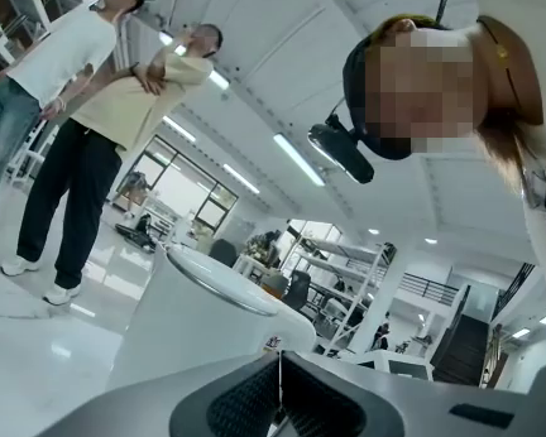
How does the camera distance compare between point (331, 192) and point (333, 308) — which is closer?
point (333, 308)

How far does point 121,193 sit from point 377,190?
20.850 ft

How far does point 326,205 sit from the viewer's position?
4.87 metres

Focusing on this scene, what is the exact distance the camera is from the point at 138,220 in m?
3.27

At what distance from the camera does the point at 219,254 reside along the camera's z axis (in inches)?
124.00

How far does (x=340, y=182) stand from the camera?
376.6 centimetres

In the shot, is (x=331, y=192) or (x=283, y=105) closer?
(x=283, y=105)

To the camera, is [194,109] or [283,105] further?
[194,109]

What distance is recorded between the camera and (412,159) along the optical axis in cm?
204.1

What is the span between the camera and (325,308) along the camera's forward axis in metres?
2.80

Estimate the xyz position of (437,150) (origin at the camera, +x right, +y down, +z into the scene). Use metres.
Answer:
(1.984, -0.924, 1.902)

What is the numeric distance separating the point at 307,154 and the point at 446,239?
294.3 centimetres

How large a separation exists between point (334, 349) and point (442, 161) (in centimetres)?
314.3

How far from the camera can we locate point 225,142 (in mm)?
4725

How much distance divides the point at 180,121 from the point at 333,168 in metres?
3.90

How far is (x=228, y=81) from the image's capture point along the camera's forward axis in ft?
8.05

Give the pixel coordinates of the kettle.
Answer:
(199,317)

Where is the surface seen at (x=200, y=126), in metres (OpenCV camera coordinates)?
(-1.725, -2.240, 4.406)
